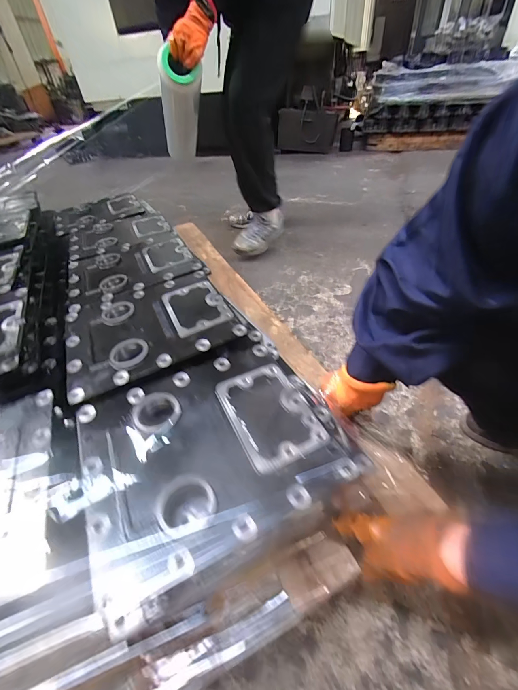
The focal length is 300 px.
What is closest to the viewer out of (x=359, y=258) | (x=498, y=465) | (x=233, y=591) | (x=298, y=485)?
(x=298, y=485)

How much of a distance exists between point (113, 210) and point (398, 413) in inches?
36.95

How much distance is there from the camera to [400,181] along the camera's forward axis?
226.0cm

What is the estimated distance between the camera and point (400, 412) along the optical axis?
0.67m

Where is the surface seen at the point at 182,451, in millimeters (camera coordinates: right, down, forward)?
(-80, 111, 318)

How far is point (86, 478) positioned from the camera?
0.30 m

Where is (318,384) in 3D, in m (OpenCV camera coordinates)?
(0.111, 0.074, 0.566)

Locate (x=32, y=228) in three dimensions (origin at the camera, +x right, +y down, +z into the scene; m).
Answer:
(-0.561, -0.288, 0.751)

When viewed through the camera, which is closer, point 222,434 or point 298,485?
point 298,485

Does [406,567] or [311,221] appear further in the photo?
[311,221]

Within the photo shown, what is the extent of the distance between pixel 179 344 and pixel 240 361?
0.09 m

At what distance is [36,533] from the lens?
25.0 centimetres

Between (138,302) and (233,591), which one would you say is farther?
(138,302)

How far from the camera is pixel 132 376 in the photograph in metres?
0.39

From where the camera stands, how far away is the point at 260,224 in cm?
121.8

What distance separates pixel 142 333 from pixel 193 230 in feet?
2.61

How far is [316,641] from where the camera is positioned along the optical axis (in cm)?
40.3

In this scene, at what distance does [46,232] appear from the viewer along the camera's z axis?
2.715ft

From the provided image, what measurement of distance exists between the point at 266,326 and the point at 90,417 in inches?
16.93

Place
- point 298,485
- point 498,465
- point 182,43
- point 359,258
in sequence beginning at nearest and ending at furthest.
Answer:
point 298,485 < point 498,465 < point 182,43 < point 359,258

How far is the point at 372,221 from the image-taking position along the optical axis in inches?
64.56

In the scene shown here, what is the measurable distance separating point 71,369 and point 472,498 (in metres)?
0.67

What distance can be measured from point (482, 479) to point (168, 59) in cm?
117.0
